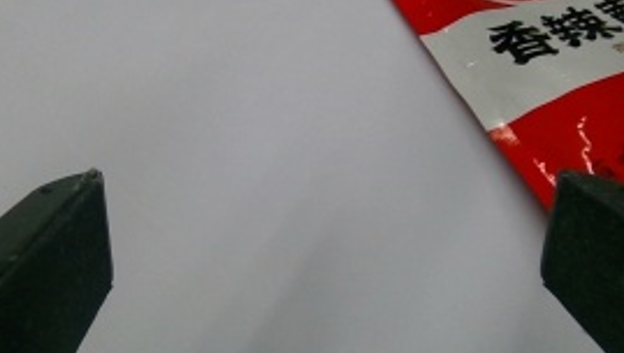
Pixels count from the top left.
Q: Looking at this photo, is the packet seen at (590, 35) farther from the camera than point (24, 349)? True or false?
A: True.
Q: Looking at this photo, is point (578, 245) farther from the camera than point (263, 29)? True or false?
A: False.
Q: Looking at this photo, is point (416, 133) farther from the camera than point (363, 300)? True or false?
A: True.
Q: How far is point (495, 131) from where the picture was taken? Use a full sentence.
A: From the look of it, point (495, 131) is 203 mm from the camera.
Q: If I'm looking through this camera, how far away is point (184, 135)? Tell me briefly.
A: The distance from the camera to point (184, 135) is 213 mm.
